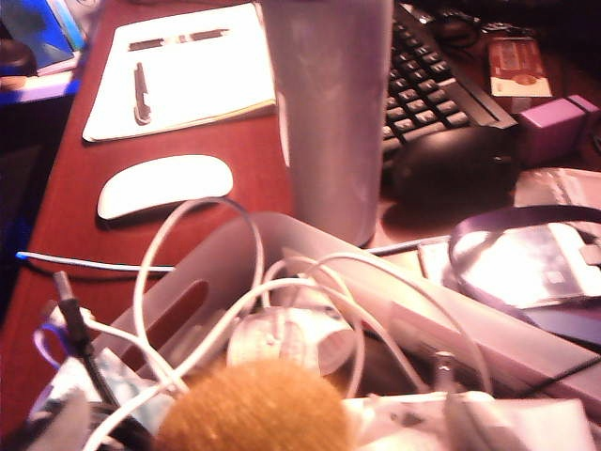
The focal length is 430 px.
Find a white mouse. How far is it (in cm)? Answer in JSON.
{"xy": [164, 184], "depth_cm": 37.4}
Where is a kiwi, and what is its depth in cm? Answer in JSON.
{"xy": [252, 407], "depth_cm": 13.0}
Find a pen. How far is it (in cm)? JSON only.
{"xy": [200, 38], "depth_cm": 58.7}
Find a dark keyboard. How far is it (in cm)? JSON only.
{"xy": [432, 89], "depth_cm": 38.8}
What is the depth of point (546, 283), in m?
0.274
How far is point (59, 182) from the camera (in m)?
0.408
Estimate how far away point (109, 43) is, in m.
0.606
